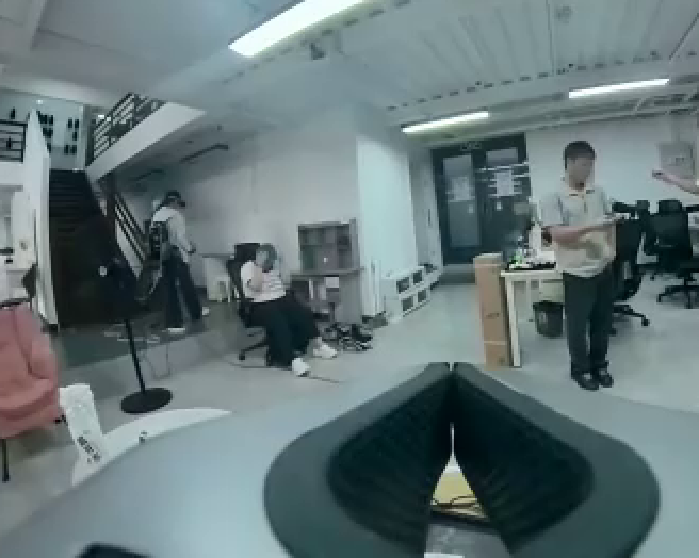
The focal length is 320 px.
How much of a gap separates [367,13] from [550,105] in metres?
2.983

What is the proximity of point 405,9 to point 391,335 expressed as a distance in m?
3.181

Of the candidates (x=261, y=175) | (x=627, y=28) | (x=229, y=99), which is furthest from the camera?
(x=261, y=175)

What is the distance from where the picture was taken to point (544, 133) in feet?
12.867

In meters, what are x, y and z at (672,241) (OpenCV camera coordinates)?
(3.449, -0.231, 2.389)

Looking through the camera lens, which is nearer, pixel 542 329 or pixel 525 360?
pixel 525 360

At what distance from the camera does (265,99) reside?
3550 millimetres

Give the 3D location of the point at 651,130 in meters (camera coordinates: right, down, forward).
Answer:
(4.384, -2.067, 3.058)

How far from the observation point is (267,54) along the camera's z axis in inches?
104.46

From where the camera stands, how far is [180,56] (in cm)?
253.8

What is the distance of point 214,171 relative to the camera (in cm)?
522.3

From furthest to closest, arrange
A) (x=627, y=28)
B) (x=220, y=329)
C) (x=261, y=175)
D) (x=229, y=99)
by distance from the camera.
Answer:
(x=261, y=175), (x=220, y=329), (x=229, y=99), (x=627, y=28)

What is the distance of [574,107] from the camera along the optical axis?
3285 millimetres

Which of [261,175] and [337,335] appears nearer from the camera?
[337,335]

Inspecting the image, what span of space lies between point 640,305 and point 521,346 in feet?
5.215

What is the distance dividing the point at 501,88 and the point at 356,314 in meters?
3.425

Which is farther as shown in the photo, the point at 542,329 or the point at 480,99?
the point at 480,99

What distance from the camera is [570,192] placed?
1.541 metres

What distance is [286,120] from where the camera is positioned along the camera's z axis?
419.3 cm

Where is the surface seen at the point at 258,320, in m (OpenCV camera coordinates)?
(-0.844, 0.393, 3.179)

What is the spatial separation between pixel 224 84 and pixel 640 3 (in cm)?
413.0

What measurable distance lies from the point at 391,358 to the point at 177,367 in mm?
2069

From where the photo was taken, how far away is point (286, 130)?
429.6 cm
